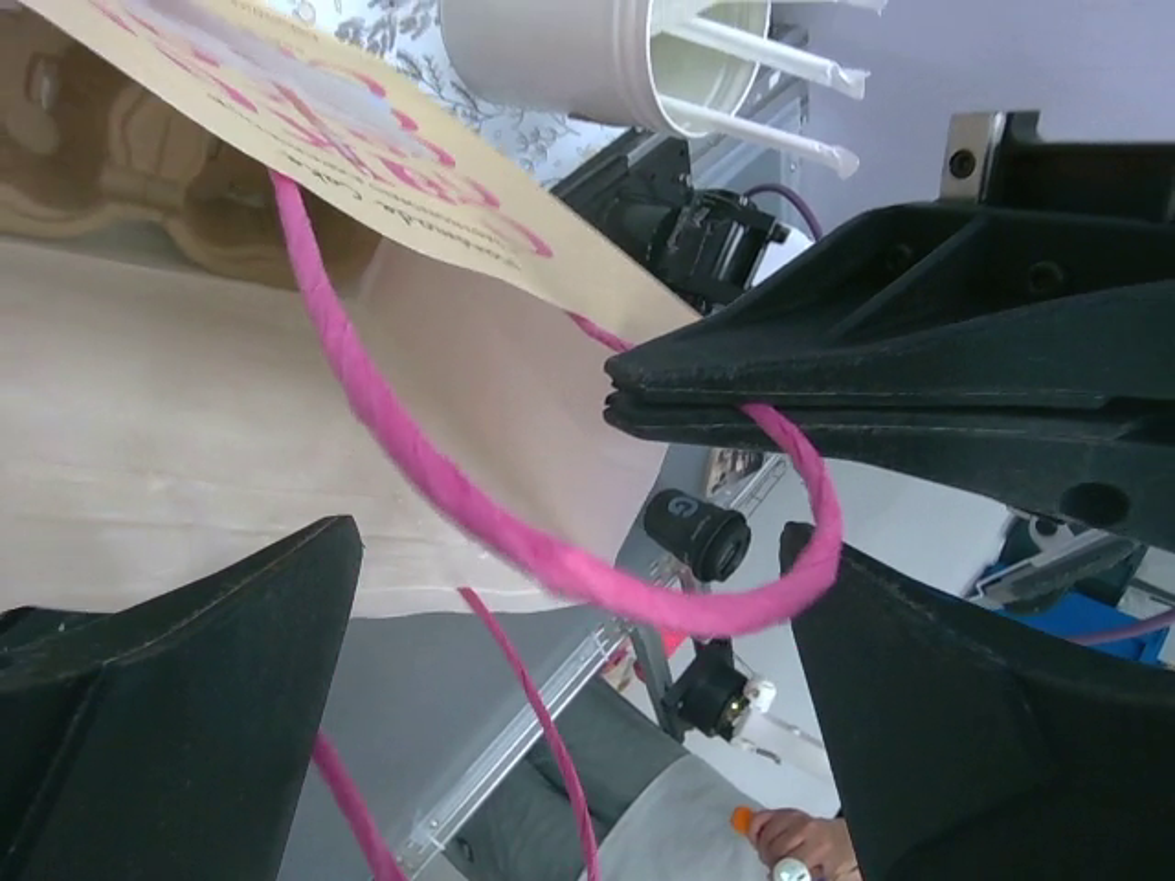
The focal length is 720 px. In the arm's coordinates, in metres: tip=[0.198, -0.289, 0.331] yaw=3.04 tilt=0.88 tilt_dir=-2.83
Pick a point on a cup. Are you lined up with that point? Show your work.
Cup: at (590, 59)
Where the gripper would land if it went straight down: (65, 242)
Offset right in the image ≈ 0.222 m
Offset up in the image ≈ 0.069 m
Image right, in the arm's axes = (cos(yaw), sin(yaw)) = (cos(3.04), sin(3.04)) = (-0.995, 0.101)
Image up, in the arm's axes = (-sin(yaw), cos(yaw)) = (-0.101, -0.995)
Move = offset right · image right + offset up · image up = 0.222 · (-0.995, 0.101) + 0.069 · (-0.101, -0.995) = (-0.228, -0.046) m
New position = tip + move = (0.198, -0.289) + (-0.228, -0.046) = (-0.030, -0.335) m
Length of the move = √((-0.228)² + (-0.046)²) = 0.233 m
Lined up (within 0.02 m)? 0.233 ≥ 0.02, so no
